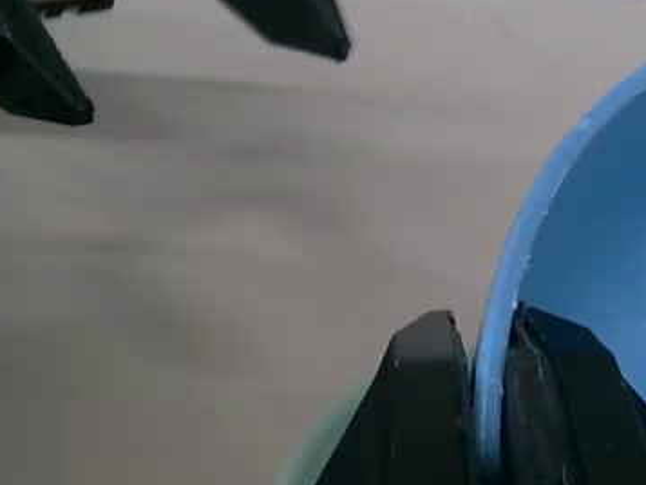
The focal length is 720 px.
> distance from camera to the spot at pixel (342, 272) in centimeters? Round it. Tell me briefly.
The spot at pixel (342, 272) has a depth from the camera of 32 centimetres.
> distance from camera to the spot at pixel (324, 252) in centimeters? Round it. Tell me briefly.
The spot at pixel (324, 252) has a depth from the camera of 32 centimetres.
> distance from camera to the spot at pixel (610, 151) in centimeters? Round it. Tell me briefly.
The spot at pixel (610, 151) has a depth from the camera of 9 centimetres.
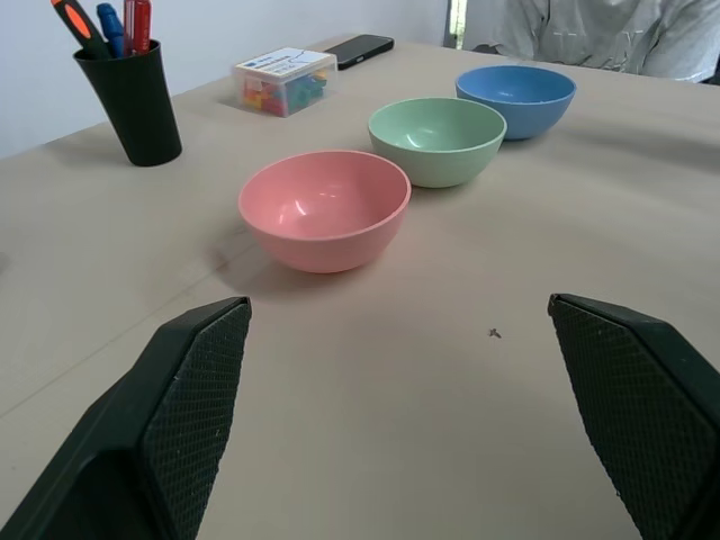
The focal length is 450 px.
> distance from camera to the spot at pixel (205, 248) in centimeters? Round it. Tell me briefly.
The spot at pixel (205, 248) has a depth from the camera of 39 centimetres.
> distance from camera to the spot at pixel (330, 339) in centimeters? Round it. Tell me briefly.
The spot at pixel (330, 339) has a depth from the camera of 30 centimetres.
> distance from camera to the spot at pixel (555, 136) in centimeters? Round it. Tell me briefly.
The spot at pixel (555, 136) has a depth from the camera of 51 centimetres.
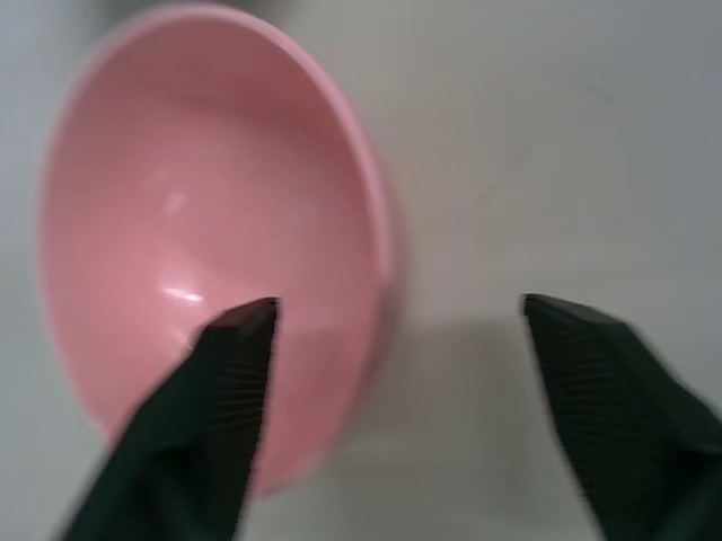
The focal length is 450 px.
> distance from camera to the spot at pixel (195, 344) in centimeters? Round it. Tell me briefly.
The spot at pixel (195, 344) has a depth from the camera of 8 centimetres.
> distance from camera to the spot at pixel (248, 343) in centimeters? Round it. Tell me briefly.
The spot at pixel (248, 343) has a depth from the camera of 8 centimetres.
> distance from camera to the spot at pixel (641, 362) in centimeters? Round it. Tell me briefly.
The spot at pixel (641, 362) has a depth from the camera of 7 centimetres.
